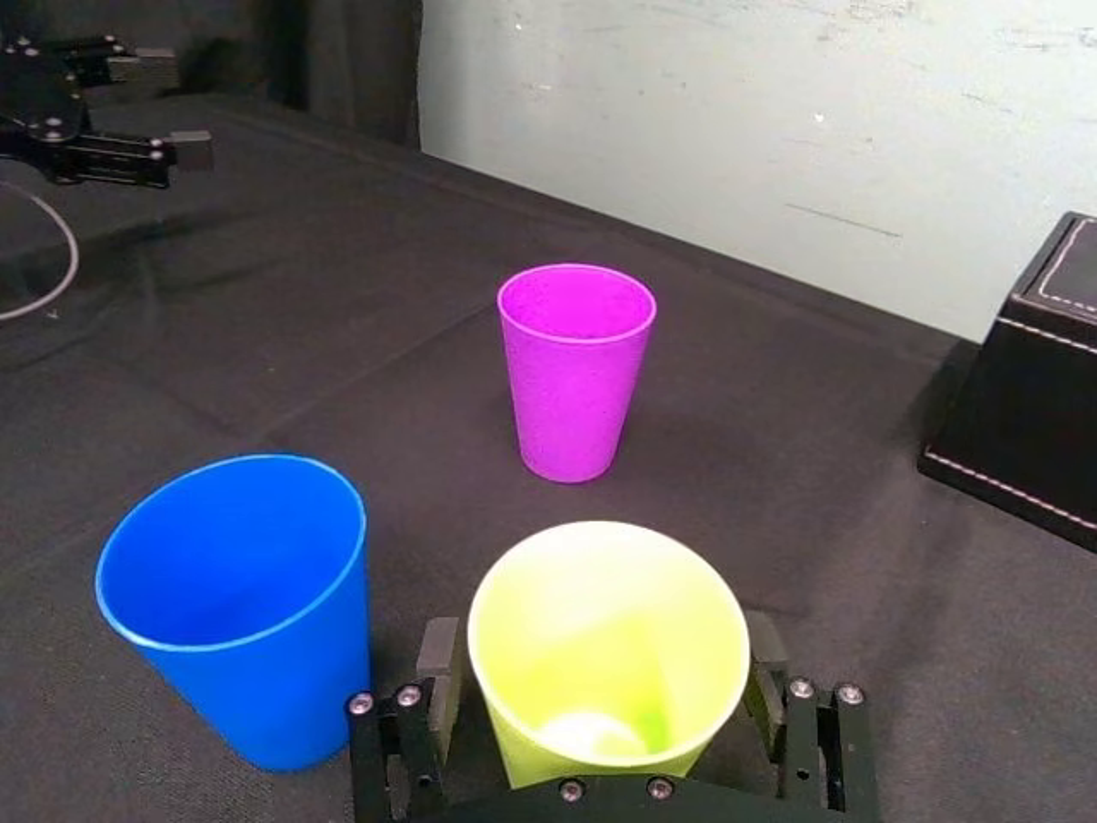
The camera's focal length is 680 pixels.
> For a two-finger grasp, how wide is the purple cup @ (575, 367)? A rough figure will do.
Around 2 in across.
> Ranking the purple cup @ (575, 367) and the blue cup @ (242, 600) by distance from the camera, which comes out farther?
The purple cup.
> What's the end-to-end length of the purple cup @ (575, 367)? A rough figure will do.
Best guess, 4 in.
